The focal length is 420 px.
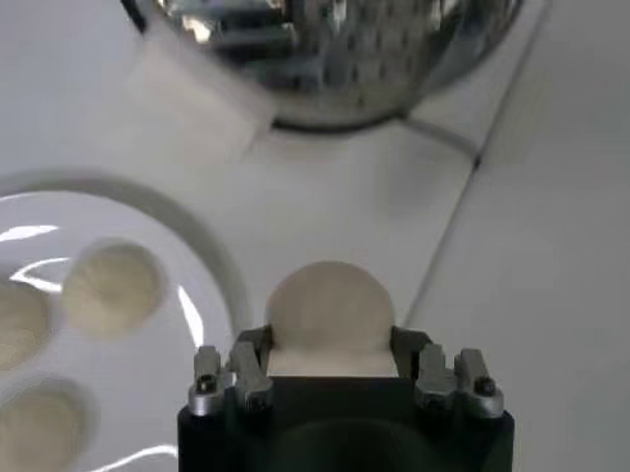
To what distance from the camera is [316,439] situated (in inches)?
5.05

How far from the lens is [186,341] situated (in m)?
0.450

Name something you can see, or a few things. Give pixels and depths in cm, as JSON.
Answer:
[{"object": "bun", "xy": [329, 314], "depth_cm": 22.7}]

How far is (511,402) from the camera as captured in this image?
0.566 metres

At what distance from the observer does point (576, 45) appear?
0.560 metres

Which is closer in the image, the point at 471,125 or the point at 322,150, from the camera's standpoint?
the point at 322,150

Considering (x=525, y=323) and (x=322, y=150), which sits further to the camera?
(x=525, y=323)

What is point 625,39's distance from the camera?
489 millimetres

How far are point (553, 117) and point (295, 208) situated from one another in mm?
359

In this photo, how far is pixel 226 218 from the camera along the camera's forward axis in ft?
1.526

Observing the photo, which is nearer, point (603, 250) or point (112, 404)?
point (112, 404)

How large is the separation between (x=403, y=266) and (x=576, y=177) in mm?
272

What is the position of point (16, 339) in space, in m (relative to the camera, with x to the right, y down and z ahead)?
(-0.292, 0.101, 0.403)

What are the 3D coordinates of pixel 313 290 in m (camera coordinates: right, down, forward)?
(-0.001, 0.030, 0.231)

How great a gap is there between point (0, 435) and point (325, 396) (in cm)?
41.9

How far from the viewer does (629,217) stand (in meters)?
0.581

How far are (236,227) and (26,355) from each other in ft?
0.795

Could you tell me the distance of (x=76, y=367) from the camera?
423 millimetres
